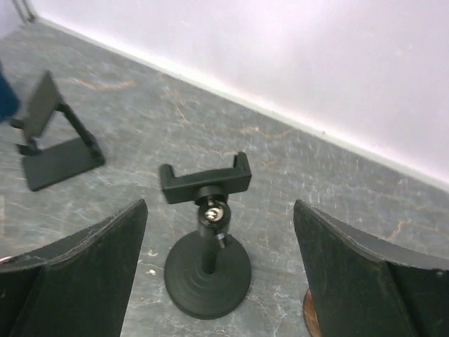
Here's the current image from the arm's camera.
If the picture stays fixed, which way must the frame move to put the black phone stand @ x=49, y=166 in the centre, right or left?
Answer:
left
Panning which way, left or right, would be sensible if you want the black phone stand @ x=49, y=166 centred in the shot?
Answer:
left
